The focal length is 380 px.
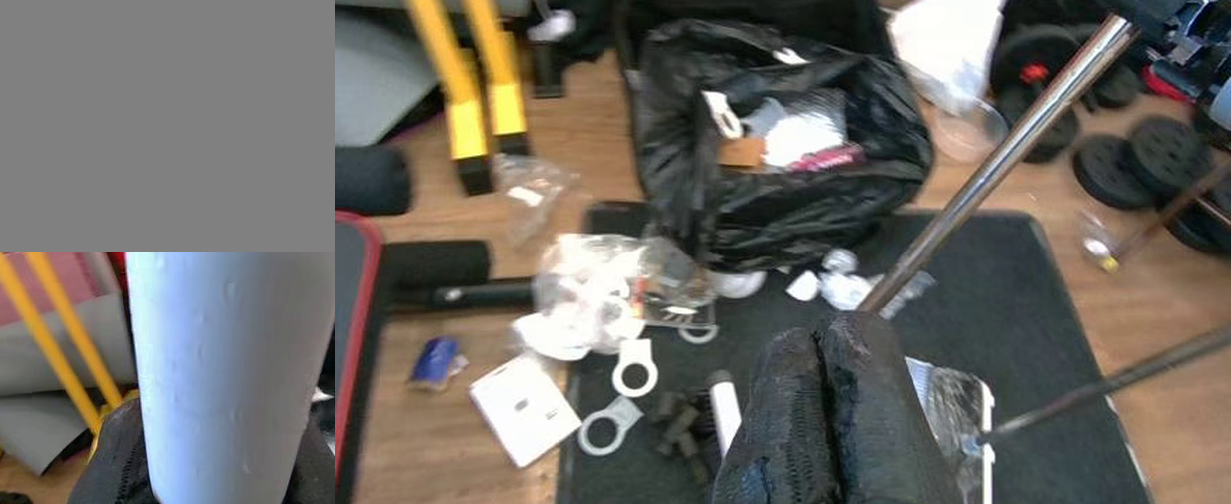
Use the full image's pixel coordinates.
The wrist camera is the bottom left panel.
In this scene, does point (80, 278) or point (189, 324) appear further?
point (80, 278)

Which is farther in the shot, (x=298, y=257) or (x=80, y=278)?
(x=80, y=278)

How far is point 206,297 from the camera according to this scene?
2.26 inches

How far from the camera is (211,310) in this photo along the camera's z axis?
5.8cm

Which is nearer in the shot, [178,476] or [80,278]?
[178,476]

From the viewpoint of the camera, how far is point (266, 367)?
0.199 ft

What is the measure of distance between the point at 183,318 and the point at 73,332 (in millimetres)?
914

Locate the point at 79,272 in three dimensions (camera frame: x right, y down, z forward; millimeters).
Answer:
(-252, -303, 1101)

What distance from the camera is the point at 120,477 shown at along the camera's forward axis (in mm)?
69

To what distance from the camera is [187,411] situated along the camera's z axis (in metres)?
0.063

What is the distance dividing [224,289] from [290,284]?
0.011 meters

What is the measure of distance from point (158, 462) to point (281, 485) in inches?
0.80

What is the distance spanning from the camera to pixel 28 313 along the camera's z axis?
869mm

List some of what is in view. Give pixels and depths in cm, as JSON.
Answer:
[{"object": "white handle", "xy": [229, 351], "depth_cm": 6.0}]

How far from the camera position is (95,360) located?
3.260 feet

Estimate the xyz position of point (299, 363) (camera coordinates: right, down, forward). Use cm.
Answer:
(2.2, -0.2, 6.5)

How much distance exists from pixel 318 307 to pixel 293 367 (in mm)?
11

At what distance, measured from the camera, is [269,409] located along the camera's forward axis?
63mm
